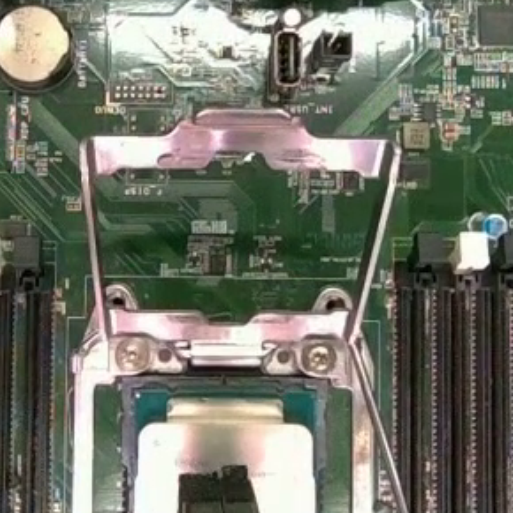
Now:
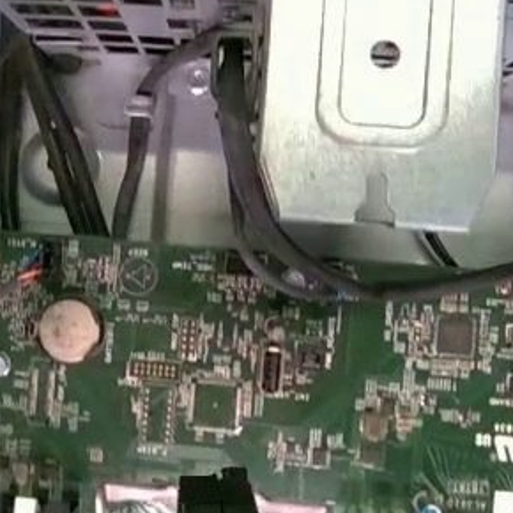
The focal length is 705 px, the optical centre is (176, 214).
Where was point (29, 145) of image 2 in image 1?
out of view
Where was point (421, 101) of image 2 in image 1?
out of view
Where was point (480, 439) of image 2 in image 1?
out of view
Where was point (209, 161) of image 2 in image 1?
out of view
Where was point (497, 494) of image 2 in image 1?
out of view
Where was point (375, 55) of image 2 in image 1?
out of view
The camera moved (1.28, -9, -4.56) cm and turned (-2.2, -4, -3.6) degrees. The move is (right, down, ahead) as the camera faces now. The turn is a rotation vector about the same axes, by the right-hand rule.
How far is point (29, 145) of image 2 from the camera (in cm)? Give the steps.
In image 1: out of view, so can't triangulate
Depth by eye ≈ 25.0 cm
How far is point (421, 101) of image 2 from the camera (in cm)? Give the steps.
In image 1: out of view, so can't triangulate
Depth by eye ≈ 14.4 cm
